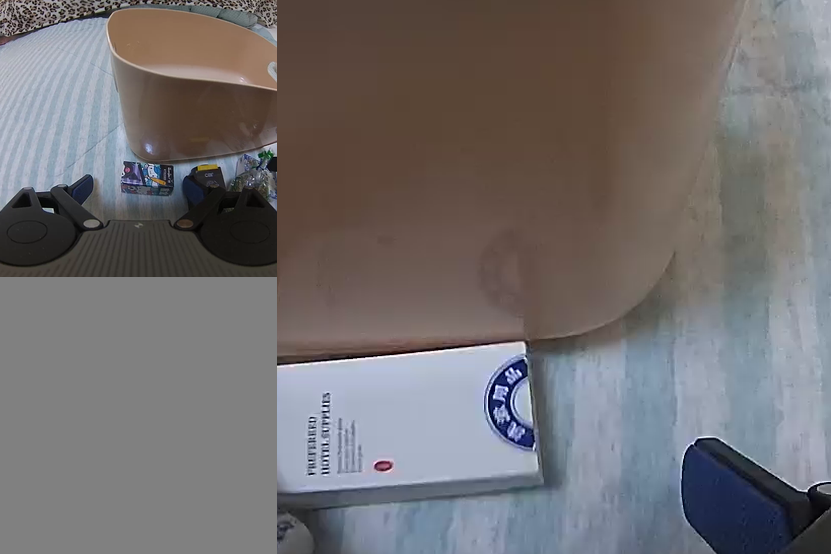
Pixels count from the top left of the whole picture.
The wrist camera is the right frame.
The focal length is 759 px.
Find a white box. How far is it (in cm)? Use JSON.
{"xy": [398, 423], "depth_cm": 15.6}
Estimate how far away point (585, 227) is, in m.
0.130
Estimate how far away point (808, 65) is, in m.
0.212
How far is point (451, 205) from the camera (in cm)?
12.0
